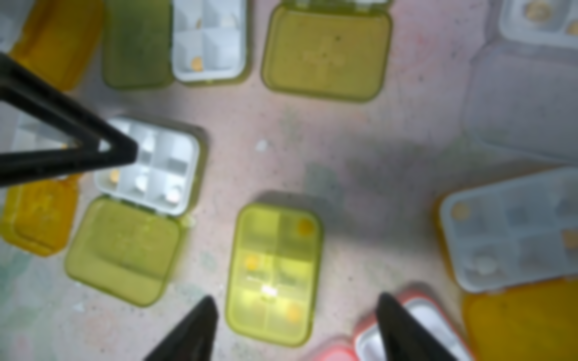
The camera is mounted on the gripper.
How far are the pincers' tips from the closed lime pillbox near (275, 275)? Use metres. 0.061
